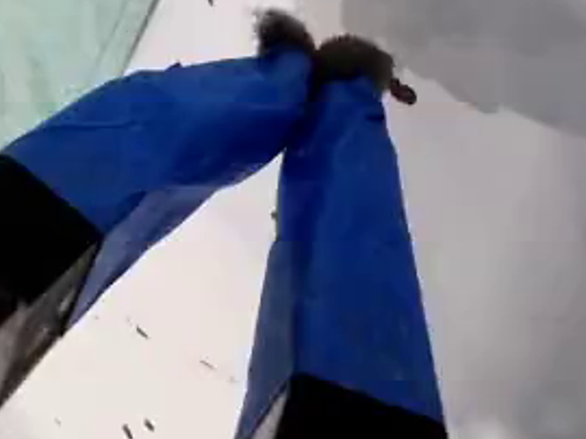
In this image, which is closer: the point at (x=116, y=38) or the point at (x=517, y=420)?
The point at (x=517, y=420).

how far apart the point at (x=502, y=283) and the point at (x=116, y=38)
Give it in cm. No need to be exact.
10 cm.

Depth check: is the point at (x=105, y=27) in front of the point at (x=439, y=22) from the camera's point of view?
Nope.

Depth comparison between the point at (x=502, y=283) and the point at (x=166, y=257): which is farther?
The point at (x=166, y=257).

